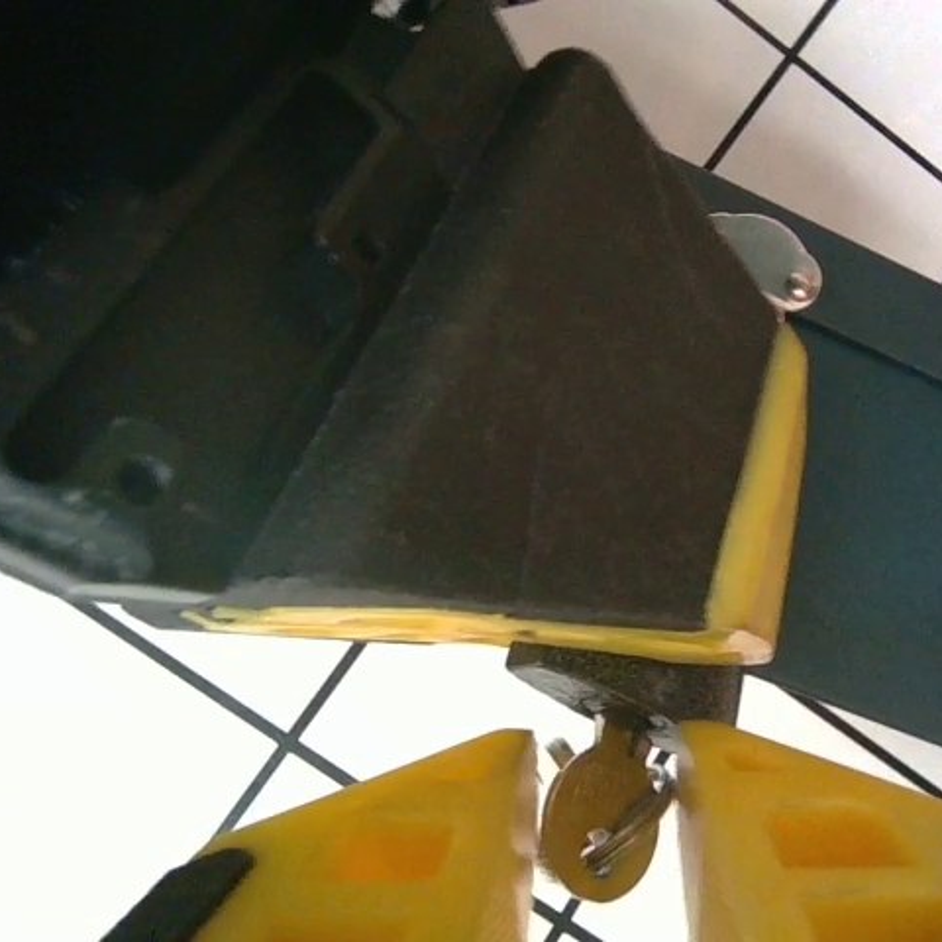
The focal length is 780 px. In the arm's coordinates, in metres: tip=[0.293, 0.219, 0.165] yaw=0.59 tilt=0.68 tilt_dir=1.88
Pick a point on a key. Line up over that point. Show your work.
Key: at (591, 809)
Spot straight below the gripper: (603, 765)
Error right in the picture ≈ -0.002 m
Error up in the picture ≈ -0.005 m
Picture right, in the arm's axes = (cos(yaw), sin(yaw)) = (cos(0.59), sin(0.59)) = (0.831, 0.556)
Picture up, in the arm's axes = (-sin(yaw), cos(yaw)) = (-0.556, 0.831)
Move = error right × picture right + error up × picture up = -0.002 × (0.831, 0.556) + (-0.005) × (-0.556, 0.831) = (0.001, -0.005) m
New position = tip + move = (0.293, 0.219) + (0.001, -0.005) = (0.294, 0.214) m
Length of the move = √(0.001² + (-0.005)²) = 0.005 m
Lined up before the move (within 0.02 m)? 0.005 < 0.02, so yes
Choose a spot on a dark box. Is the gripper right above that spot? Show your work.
Dark box: at (941, 530)
Spot straight below the gripper: (603, 765)
Error right in the picture ≈ 0.067 m
Error up in the picture ≈ 0.031 m
Picture right, in the arm's axes = (cos(yaw), sin(yaw)) = (cos(0.59), sin(0.59)) = (0.831, 0.556)
Picture up, in the arm's axes = (-sin(yaw), cos(yaw)) = (-0.556, 0.831)
Move = error right × picture right + error up × picture up = 0.067 × (0.831, 0.556) + 0.031 × (-0.556, 0.831) = (0.038, 0.063) m
New position = tip + move = (0.293, 0.219) + (0.038, 0.063) = (0.331, 0.282) m
Length of the move = √(0.038² + 0.063²) = 0.074 m
Lined up (within 0.02 m)? 0.074 ≥ 0.02, so no
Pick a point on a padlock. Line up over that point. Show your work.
Padlock: at (623, 687)
Spot straight below the gripper: (603, 765)
Error right in the picture ≈ 0.000 m
Error up in the picture ≈ 0.009 m
Picture right, in the arm's axes = (cos(yaw), sin(yaw)) = (cos(0.59), sin(0.59)) = (0.831, 0.556)
Picture up, in the arm's axes = (-sin(yaw), cos(yaw)) = (-0.556, 0.831)
Move = error right × picture right + error up × picture up = 0.000 × (0.831, 0.556) + 0.009 × (-0.556, 0.831) = (-0.005, 0.007) m
New position = tip + move = (0.293, 0.219) + (-0.005, 0.007) = (0.288, 0.226) m
Length of the move = √((-0.005)² + 0.007²) = 0.009 m
Lined up before the move (within 0.02 m)? 0.009 < 0.02, so yes
